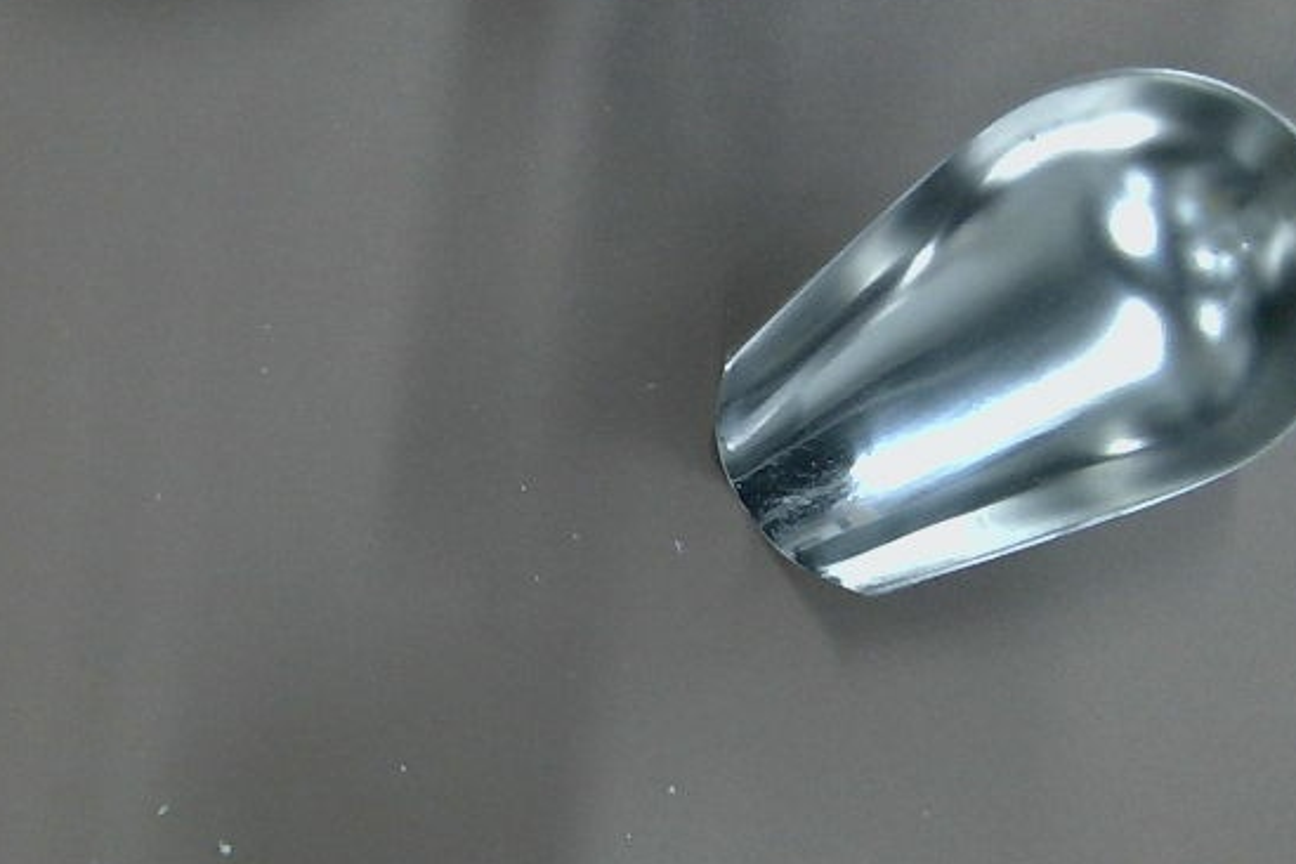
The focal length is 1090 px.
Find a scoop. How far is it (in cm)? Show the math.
Position in the image: (1025, 324)
Endpoints: (974, 137), (1103, 523)
Apparent span = √((1103 − 974)² + (523 − 137)²) = 407 px
Real span ≈ 10.2 cm
Distance from the camera = focal length × real span ÷ apparent span = 1090 × 10.2 ÷ 407 = 27.3 cm
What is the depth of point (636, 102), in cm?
30.0
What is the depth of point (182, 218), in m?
0.301
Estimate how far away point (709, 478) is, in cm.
29.2
